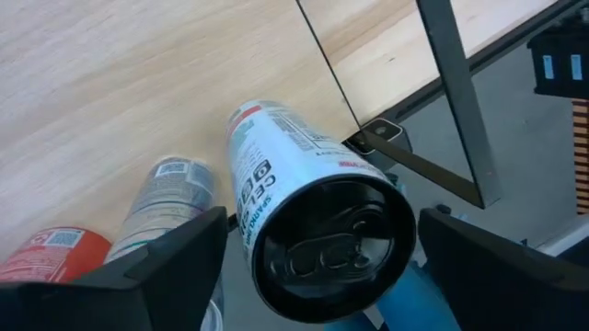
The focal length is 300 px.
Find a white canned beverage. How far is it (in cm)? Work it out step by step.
Pixel: (326, 220)
Endpoints: (255, 282), (348, 150)
Span in the image = √((348 - 255)² + (282 - 150)²) = 161 px
True span ≈ 6.0 cm
Distance from the camera = focal length · true span / span in the image = 300 · 6.0 / 161 = 11.2 cm
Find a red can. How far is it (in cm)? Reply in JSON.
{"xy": [62, 253], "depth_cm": 18.5}
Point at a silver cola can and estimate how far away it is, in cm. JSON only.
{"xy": [175, 198], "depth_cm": 16.4}
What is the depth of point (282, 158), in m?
0.117
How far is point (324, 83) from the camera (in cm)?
22.8
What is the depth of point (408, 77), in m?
0.294
